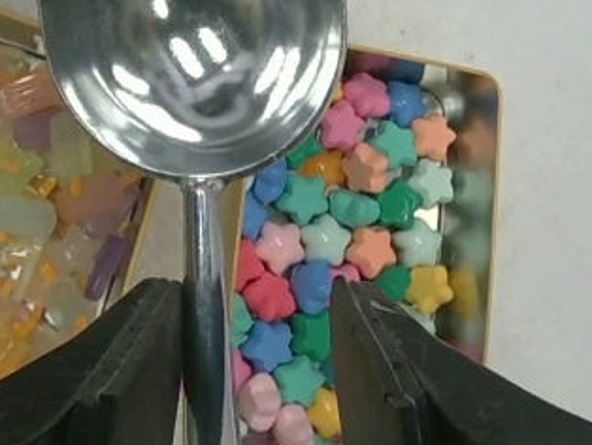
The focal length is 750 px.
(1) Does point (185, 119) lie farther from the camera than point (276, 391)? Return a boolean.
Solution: false
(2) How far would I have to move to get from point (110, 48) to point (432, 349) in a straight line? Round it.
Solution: It's about 8 centimeters.
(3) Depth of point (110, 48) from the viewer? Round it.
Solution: I'd estimate 13 centimeters.
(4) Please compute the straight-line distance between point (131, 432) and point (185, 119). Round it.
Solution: They're about 6 centimeters apart.
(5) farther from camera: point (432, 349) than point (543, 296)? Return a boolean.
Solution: false
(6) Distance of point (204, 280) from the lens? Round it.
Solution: Looks like 14 centimeters.
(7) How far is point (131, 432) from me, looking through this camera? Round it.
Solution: That's 9 centimeters.
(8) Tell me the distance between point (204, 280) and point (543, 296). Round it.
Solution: Estimated: 30 centimeters.
